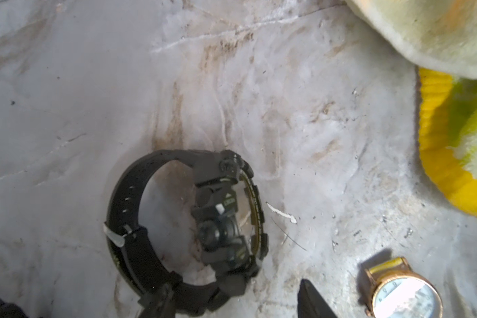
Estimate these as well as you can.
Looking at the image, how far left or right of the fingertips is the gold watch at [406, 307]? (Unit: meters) Estimate: 0.085 m to the right.
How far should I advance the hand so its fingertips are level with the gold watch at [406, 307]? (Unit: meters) Something like 0.006 m.
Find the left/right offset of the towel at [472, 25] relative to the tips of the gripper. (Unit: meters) Probably 0.091 m to the right.
